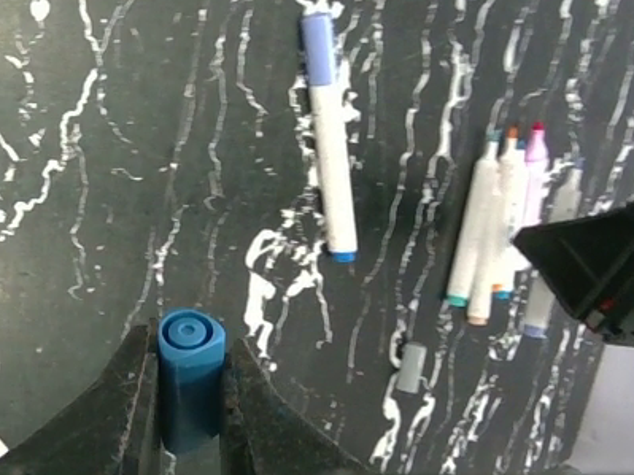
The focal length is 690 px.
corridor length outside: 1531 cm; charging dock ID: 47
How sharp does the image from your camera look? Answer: Somewhat soft and grainy
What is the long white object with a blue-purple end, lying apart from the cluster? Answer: A marker pen
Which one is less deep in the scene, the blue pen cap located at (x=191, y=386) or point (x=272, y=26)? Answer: The blue pen cap located at (x=191, y=386).
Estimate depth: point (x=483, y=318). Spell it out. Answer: Forty-nine centimetres.
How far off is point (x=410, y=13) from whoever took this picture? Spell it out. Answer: Thirty-six centimetres.
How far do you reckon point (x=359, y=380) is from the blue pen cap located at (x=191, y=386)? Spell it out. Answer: Thirty centimetres.
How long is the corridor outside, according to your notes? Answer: 1531 cm
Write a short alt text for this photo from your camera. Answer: Several markers lie on a dark, white-veined surface beneath a gripper holding a blue object.
